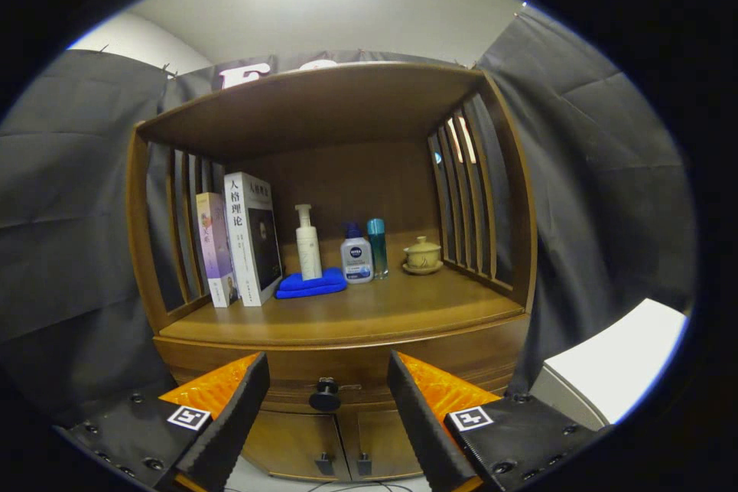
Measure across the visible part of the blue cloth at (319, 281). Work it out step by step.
True size ≈ 12.5 cm
Edge pixels: (278, 288), (344, 278)
Size in the image = √((344 − 278)² + (288 − 278)²) = 67 px
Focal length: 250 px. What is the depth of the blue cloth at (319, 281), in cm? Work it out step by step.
Depth = focal length × true size ÷ size in the image = 250 × 12.5 ÷ 67 = 46.6 cm
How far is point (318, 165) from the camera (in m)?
0.585
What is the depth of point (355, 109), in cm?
36.9
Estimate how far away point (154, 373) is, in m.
0.632
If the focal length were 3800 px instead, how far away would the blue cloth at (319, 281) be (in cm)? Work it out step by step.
Depth = focal length × true size ÷ size in the image = 3800 × 12.5 ÷ 67 = 709.0 cm
